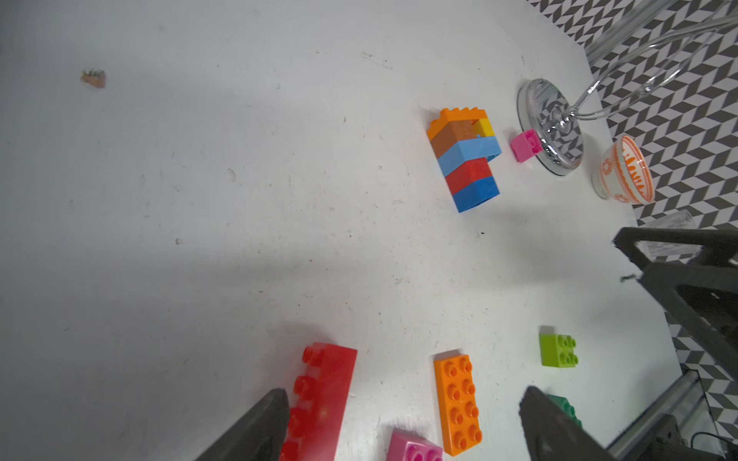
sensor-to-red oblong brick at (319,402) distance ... 5.5 inches.
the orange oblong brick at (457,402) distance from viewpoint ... 8.0 inches.
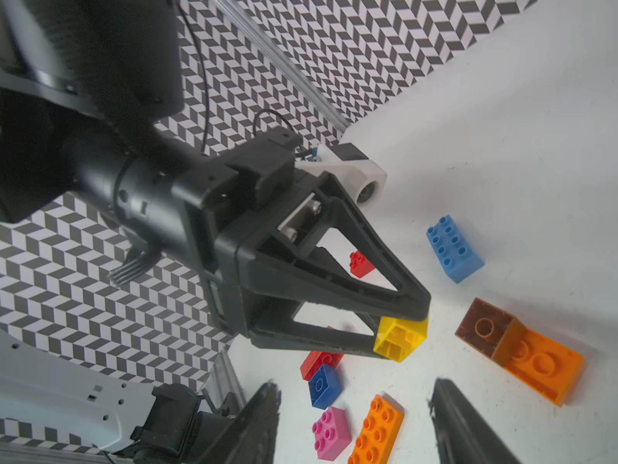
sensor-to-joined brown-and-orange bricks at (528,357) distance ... 5.8 inches.
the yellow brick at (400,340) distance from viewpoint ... 4.5 inches.
